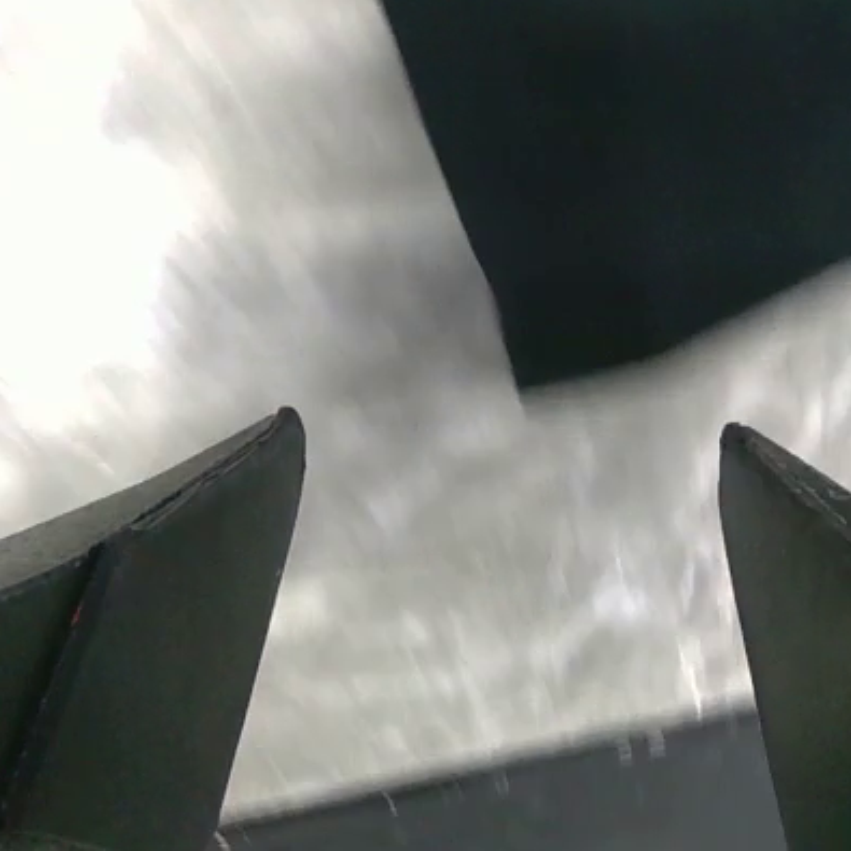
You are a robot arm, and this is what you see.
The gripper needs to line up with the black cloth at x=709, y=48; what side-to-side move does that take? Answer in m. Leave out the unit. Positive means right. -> +0.044
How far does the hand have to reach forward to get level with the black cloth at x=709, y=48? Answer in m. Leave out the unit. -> 0.096
